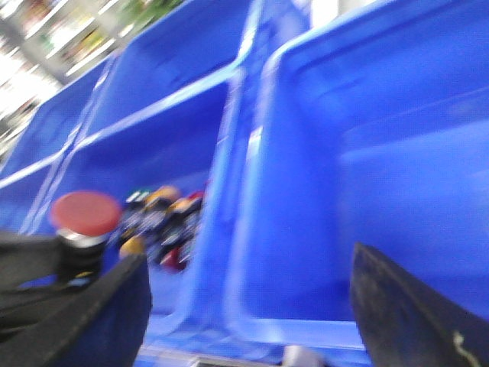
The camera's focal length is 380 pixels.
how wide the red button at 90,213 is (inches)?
Best guess: 1.5 inches.

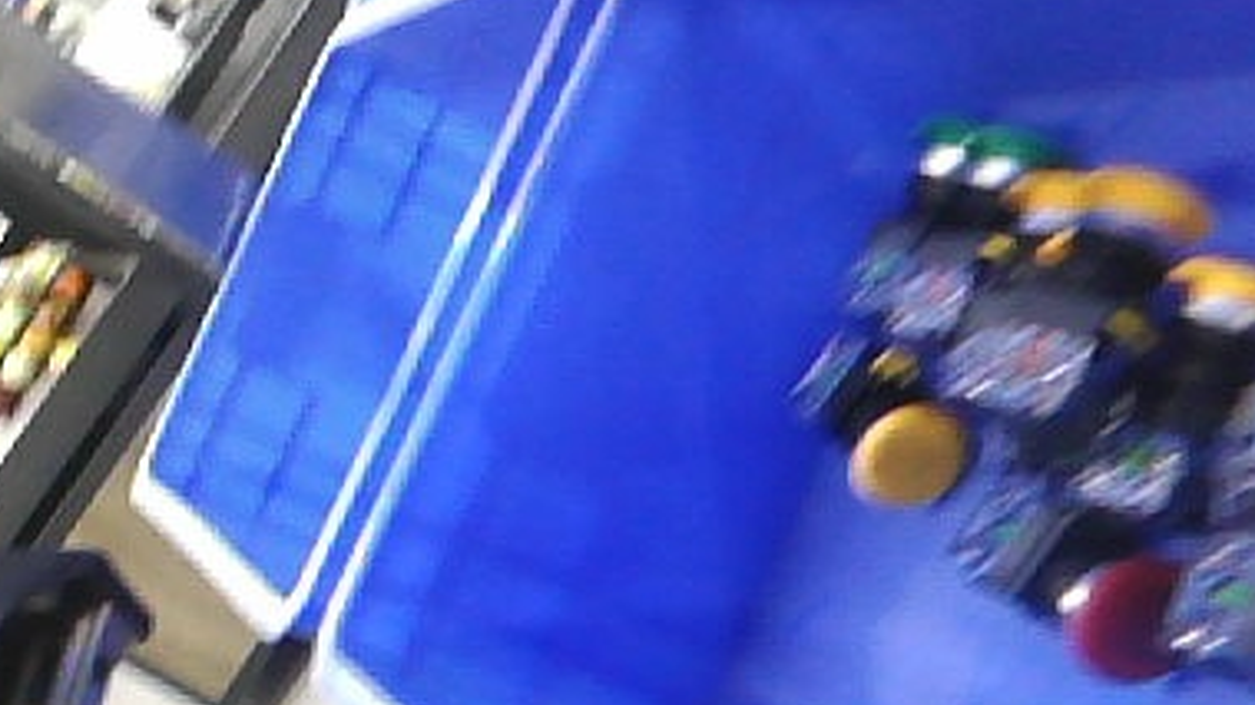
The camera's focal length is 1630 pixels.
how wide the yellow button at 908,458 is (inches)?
Best guess: 1.5 inches.

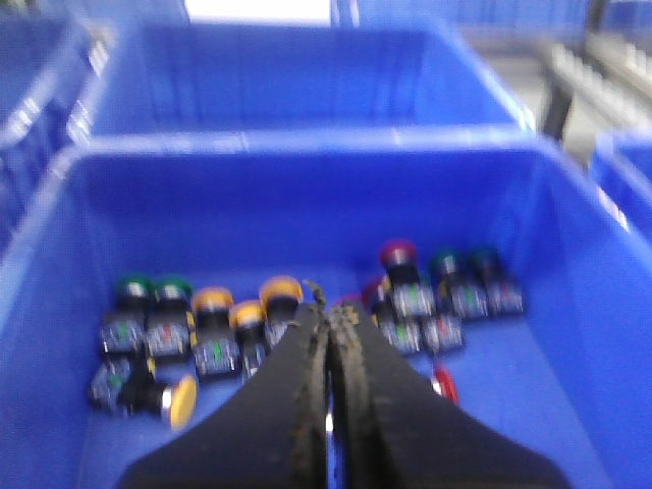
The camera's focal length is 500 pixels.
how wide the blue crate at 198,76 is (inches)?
Best guess: 5.6 inches.

